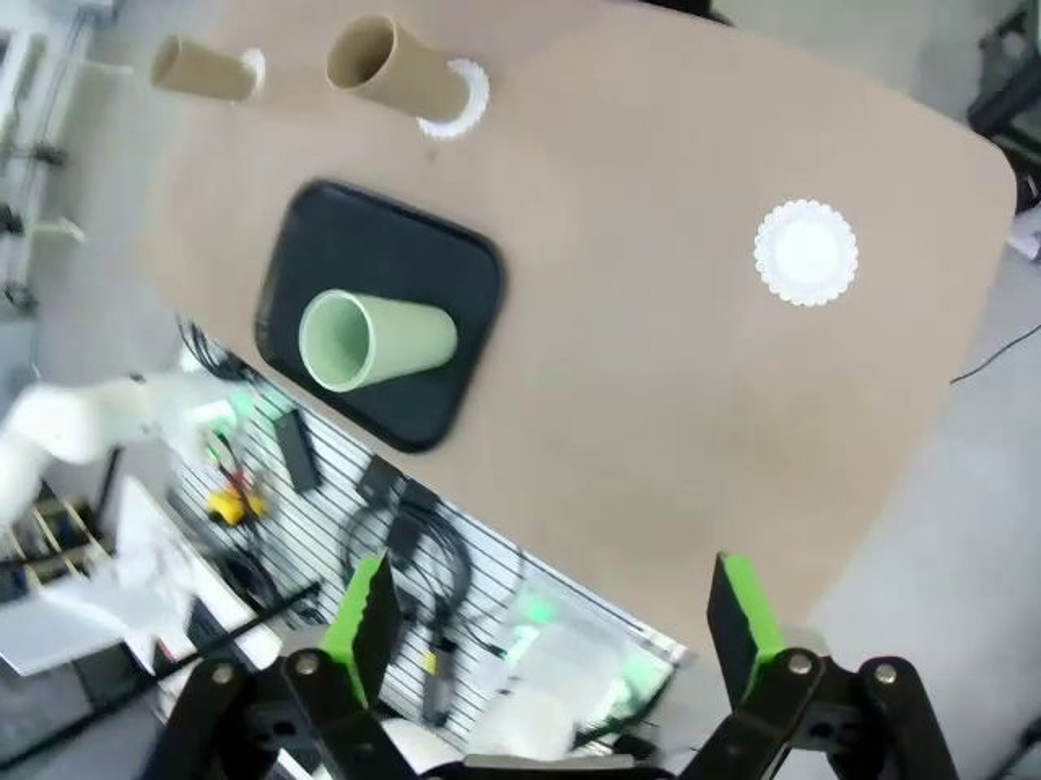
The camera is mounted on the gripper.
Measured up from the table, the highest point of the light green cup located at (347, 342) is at 0.163 m.
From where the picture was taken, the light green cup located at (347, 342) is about 0.552 m away.
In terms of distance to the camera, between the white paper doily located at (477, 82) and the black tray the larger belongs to the black tray.
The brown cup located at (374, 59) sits 0.504 m from the camera.
